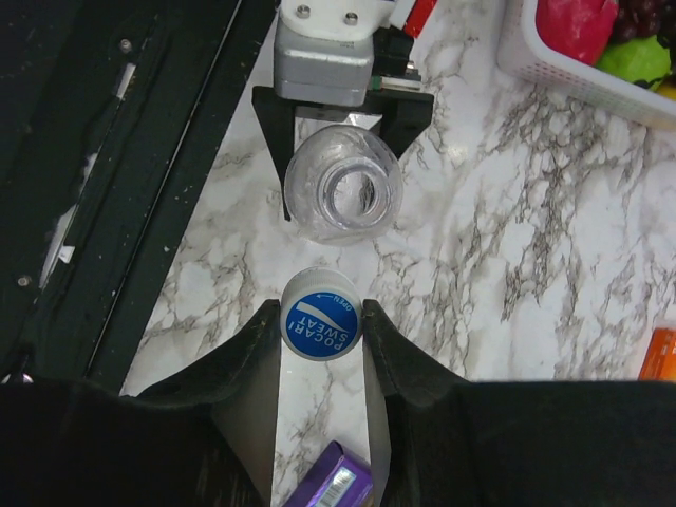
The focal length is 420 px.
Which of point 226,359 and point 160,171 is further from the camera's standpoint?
point 160,171

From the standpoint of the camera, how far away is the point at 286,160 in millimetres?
274

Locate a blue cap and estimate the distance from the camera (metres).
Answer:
[320, 327], 0.135 metres

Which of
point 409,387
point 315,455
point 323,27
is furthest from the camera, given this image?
point 315,455

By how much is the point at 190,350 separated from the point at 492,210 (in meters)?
0.37

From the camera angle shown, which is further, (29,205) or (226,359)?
(29,205)

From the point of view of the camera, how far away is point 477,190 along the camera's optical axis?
49.1cm

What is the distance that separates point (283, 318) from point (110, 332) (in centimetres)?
34.3

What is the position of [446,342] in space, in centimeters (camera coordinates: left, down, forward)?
(-12.3, 10.2, 48.5)

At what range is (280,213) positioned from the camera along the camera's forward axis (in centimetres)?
43.4

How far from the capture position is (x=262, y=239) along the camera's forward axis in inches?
16.94

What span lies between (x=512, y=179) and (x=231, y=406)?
1.658 feet

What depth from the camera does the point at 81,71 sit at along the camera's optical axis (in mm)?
383

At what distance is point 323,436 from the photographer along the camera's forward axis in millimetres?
450

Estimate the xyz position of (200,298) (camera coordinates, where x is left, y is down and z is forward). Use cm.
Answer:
(14.1, 4.3, 41.6)

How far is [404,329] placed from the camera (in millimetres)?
471

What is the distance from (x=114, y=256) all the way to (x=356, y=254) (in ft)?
0.80

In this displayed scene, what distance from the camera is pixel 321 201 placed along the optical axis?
0.18 m
